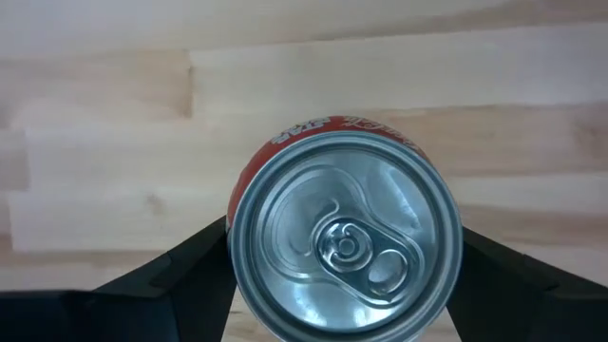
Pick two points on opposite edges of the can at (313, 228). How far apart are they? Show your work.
Physical size ≈ 5.9 cm
Opposite edges: (228, 228), (461, 228)
Size in pixels = 461 − 228 = 233 px
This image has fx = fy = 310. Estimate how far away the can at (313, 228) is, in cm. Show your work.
Distance = focal length × physical size / size in pixels = 310 × 5.9 / 233 = 7.8 cm
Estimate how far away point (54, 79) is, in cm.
21.7
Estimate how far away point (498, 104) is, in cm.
18.6
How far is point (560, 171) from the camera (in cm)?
18.9
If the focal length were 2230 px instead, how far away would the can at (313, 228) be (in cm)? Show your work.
Distance = focal length × physical size / size in pixels = 2230 × 5.9 / 233 = 56.5 cm
